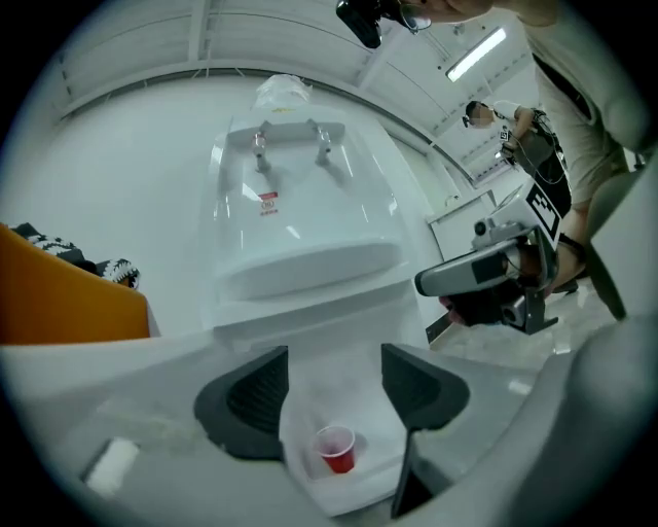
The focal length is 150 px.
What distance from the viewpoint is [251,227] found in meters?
0.214

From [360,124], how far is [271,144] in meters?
1.660

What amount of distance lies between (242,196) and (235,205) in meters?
0.020

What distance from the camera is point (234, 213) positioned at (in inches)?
8.45

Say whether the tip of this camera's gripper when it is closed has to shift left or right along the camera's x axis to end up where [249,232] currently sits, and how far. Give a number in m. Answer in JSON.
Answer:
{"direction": "left", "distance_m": 0.132}

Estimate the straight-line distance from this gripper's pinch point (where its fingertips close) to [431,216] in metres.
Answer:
1.240

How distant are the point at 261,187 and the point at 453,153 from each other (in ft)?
14.848

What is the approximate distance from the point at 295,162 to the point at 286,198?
0.092 metres

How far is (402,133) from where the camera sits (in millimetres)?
1943

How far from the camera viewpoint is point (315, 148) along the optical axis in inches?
10.98

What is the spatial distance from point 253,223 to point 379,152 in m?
1.435

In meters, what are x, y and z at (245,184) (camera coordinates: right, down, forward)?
(-0.151, -0.142, 0.230)

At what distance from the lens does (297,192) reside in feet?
0.793

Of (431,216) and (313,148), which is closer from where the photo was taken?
(313,148)

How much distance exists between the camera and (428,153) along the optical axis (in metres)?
2.335

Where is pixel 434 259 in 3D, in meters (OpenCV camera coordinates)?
(0.688, -0.047, 0.935)

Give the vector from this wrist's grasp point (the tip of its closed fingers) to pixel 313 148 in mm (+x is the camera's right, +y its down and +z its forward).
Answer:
(-48, -301, 168)

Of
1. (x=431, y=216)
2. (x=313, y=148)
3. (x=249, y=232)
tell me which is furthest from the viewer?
(x=431, y=216)

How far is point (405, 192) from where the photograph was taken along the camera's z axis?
1059 millimetres

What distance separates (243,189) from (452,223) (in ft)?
4.014

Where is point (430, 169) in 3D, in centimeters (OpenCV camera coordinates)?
(168.9, -168.4, 215.2)

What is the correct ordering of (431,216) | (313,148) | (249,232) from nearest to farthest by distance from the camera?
(249,232) → (313,148) → (431,216)

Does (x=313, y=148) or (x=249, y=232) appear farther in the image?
(x=313, y=148)

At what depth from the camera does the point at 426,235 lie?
981 mm

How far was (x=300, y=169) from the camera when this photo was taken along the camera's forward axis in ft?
0.841
